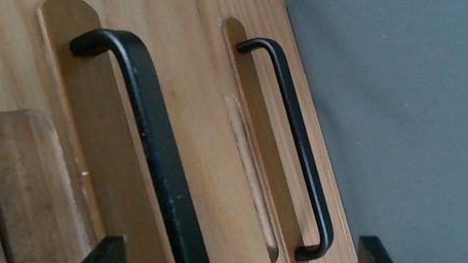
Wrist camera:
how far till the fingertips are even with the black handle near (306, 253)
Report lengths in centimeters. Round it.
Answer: 13 cm
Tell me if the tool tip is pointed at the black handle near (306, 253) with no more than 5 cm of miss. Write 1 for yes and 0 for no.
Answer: 0
